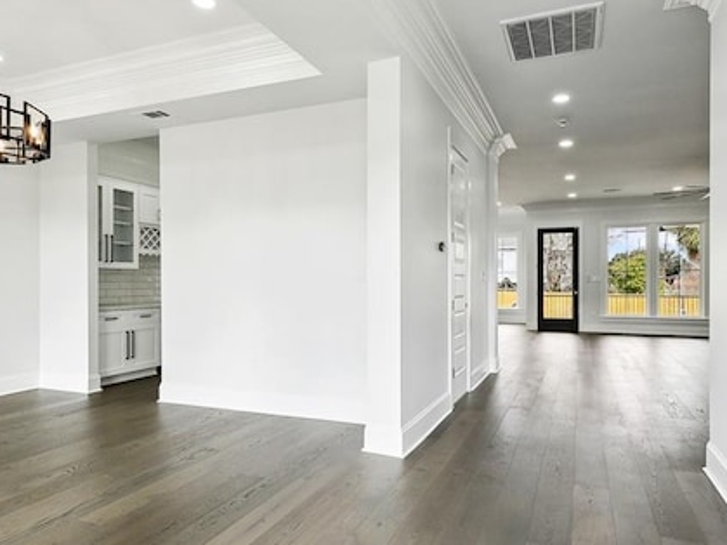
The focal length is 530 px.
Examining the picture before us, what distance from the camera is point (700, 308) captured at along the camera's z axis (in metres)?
10.6

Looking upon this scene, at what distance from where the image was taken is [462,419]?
4242mm

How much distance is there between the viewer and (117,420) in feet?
13.9

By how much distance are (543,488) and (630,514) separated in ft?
1.45

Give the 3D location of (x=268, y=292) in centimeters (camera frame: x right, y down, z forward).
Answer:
(-80, 17, 450)

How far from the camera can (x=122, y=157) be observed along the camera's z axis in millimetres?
6142

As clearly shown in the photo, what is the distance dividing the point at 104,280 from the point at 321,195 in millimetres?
3245

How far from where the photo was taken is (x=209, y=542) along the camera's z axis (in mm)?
2256

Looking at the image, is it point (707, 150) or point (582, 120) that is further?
point (707, 150)

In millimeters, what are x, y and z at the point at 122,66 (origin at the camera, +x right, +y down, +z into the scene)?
(-1956, -1669, 4362)

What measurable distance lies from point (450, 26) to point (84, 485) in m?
3.57

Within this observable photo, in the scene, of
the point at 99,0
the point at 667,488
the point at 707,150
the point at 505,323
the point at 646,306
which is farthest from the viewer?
the point at 505,323

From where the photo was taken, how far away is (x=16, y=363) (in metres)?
5.38

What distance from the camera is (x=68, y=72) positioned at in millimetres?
4562

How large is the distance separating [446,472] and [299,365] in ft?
5.59

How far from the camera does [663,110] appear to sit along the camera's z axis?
17.3ft

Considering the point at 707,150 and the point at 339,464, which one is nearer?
the point at 339,464

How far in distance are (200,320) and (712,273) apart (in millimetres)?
3893

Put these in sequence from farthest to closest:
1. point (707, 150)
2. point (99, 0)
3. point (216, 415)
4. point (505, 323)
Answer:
1. point (505, 323)
2. point (707, 150)
3. point (216, 415)
4. point (99, 0)

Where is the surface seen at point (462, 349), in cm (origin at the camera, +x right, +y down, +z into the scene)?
(95, 74, 508)

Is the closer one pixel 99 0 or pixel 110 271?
pixel 99 0

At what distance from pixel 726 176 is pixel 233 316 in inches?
144

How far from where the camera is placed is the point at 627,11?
3.33 metres
